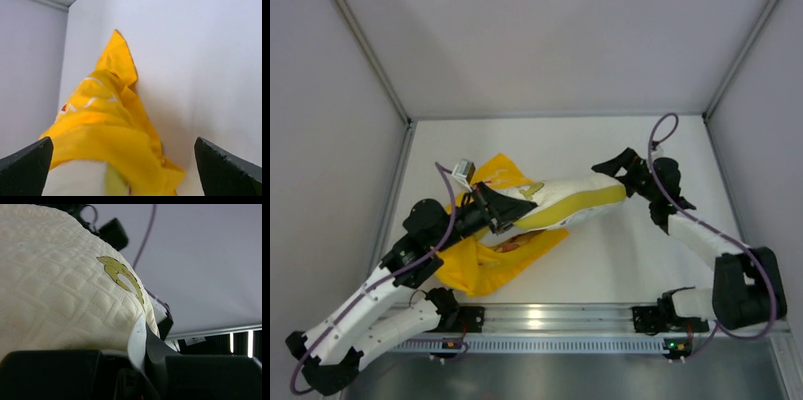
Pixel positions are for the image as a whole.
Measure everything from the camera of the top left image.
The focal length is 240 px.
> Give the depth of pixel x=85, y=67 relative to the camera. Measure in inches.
About 25.5 inches from the camera.
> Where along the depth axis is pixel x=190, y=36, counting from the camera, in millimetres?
Around 341 millimetres.
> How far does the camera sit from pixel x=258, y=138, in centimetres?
It's 23.9 centimetres away.
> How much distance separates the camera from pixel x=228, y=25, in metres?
It's 0.291 metres away.
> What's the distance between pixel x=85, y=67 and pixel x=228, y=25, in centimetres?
~43.3 centimetres
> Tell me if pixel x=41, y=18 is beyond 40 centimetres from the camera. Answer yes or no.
Yes.
